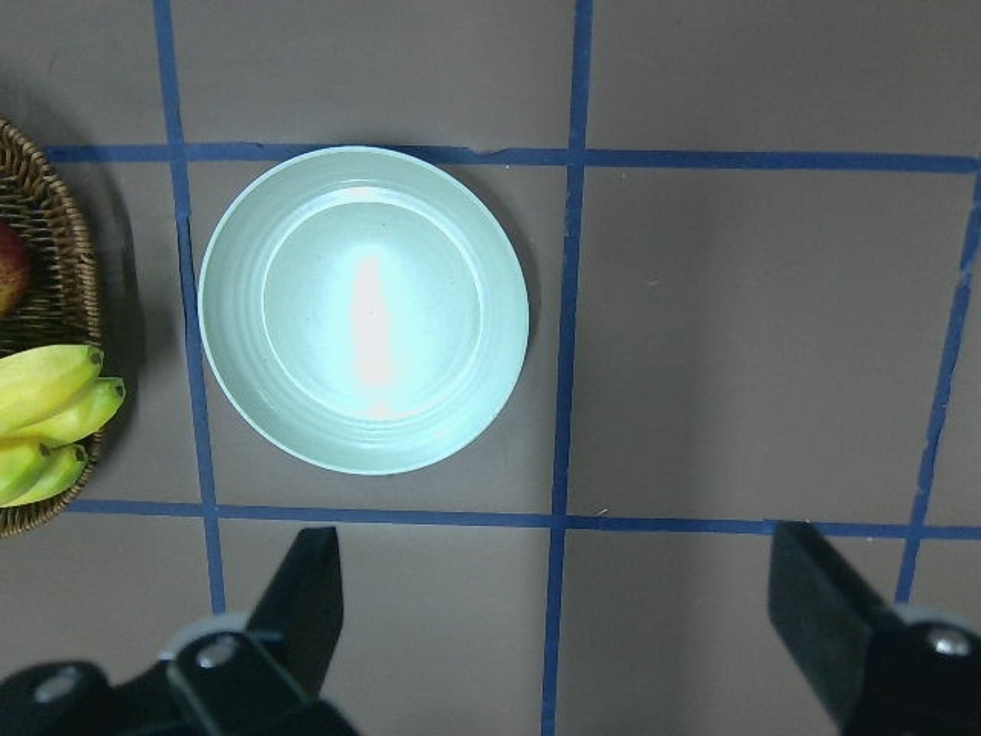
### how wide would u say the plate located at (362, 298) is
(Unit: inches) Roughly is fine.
Approximately 8 inches.

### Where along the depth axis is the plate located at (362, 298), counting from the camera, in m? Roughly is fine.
Looks like 0.44 metres.

